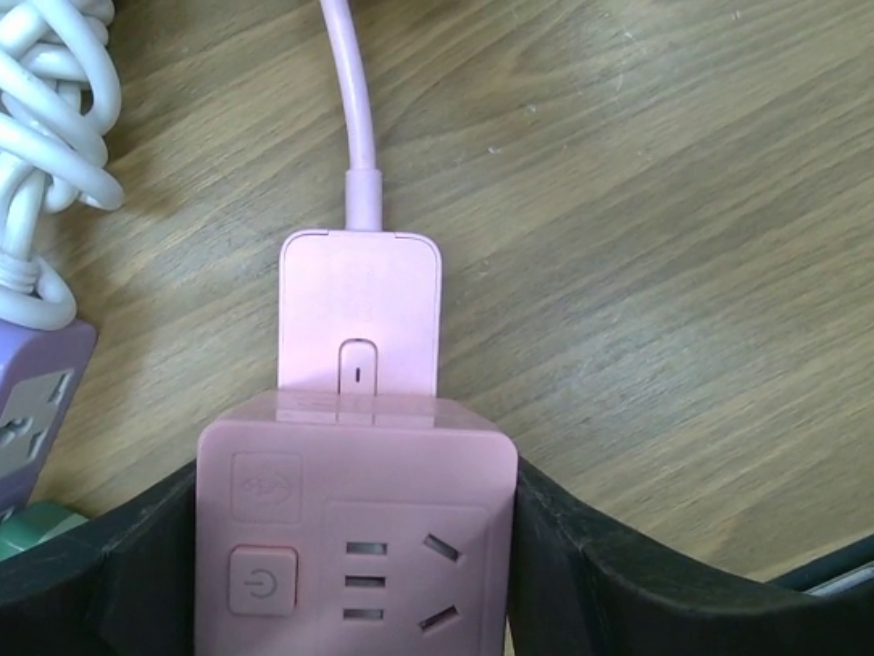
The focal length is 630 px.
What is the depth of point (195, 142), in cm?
19.1
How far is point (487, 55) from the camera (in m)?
0.186
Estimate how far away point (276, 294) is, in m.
0.198
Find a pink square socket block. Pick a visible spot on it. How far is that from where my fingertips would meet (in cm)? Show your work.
Where the fingertips would meet: at (360, 464), depth ≈ 14.9 cm
Pink square socket block: at (357, 511), depth ≈ 11.3 cm
Ahead = object depth - fingertip depth = 11.3 - 14.9 = -3.6 cm
Right of the fingertips ≈ 0.1 cm
Down from the fingertips ≈ 0.5 cm
Straight-line distance = √(ahead² + right² + down²) = √((-3.6)² + 0.1² + 0.5²) = 3.6 cm
